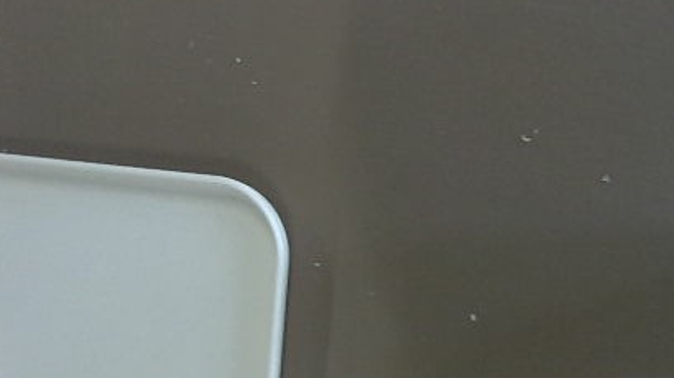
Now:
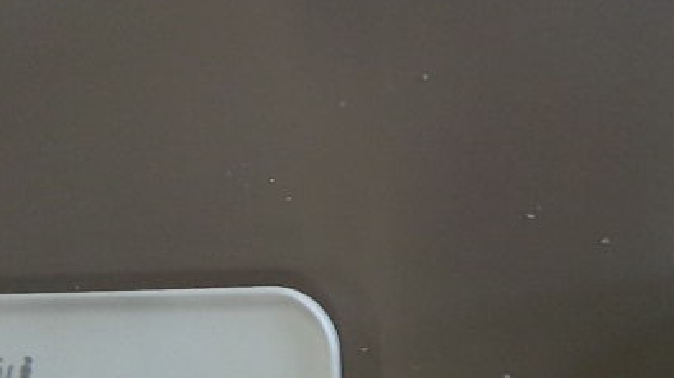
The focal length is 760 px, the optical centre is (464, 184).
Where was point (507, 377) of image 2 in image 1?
[472, 316]
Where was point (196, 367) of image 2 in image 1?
[125, 258]
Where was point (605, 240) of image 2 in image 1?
[609, 177]
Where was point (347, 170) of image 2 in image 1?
[327, 58]
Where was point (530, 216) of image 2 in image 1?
[527, 138]
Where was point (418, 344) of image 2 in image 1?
[378, 266]
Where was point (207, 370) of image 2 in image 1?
[137, 263]
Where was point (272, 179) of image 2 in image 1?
[239, 58]
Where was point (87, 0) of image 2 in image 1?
out of view
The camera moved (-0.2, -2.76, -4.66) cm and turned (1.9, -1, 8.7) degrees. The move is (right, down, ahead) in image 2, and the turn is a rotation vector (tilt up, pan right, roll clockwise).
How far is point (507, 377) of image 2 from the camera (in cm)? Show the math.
Same point in image 1: (472, 316)
Lens distortion: small
Corrected for the turn = (472, 316) rotated by (-1.9, 1, -8.7) degrees = (507, 338)
Disparity in y = 338 - 377 = -39 px
Pixels from centre = 338 - 184 = 154 px
Depth = (focal length × move down - pixels from centre × move ahead) / disparity = (760 × (-2.76) - 154 × (-4.66)) / (-39) = (-2097.6 - (-717.64)) / (-39) = -1379.96 / (-39) = 35.4 cm
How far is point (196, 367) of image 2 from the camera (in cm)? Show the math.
Same point in image 1: (125, 258)
Lens distortion: small
Corrected for the turn = (125, 258) rotated by (-1.9, 1, -8.7) degrees = (156, 332)
Disparity in x = 156 - 196 = -40 px
Pixels from centre = 156 - 464 = -308 px
Depth = (focal length × move right - pixels from centre × move ahead) / disparity = (760 × (-0.2) - (-308) × (-4.66)) / (-40) = (-152 - 1435.28) / (-40) = -1587.28 / (-40) = 39.7 cm
